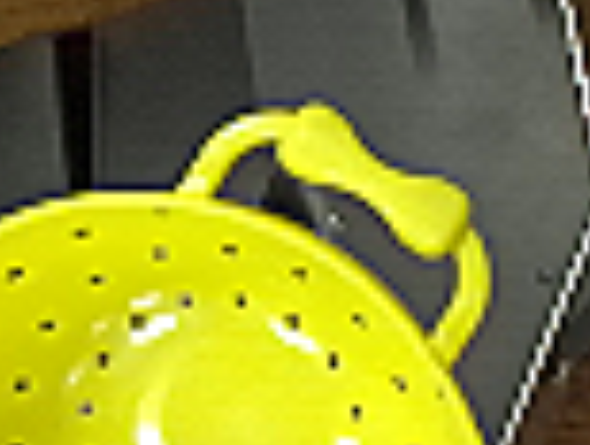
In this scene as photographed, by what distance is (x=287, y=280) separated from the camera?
0.154 meters

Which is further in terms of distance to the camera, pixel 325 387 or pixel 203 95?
pixel 203 95

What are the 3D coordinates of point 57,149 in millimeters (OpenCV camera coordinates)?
(-199, -62, 617)

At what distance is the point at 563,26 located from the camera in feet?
1.365

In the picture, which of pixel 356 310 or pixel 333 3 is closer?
pixel 356 310

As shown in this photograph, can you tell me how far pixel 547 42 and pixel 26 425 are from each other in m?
0.376

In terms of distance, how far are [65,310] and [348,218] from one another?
0.334 m

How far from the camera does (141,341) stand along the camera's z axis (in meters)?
0.161

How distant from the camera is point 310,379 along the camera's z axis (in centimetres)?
15.4

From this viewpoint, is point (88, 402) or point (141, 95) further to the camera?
point (141, 95)

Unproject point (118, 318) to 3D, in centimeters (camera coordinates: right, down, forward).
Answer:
(-3.9, 2.1, 15.9)

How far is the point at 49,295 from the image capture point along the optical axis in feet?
0.496

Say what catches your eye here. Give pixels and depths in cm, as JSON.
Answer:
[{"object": "yellow perforated bowl", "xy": [157, 418], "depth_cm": 16.1}]

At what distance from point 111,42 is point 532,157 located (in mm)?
414

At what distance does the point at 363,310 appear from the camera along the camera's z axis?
0.476 feet

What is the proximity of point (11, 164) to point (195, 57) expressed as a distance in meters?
0.189

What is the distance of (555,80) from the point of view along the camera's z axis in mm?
418

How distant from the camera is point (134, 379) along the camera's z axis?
16.1cm
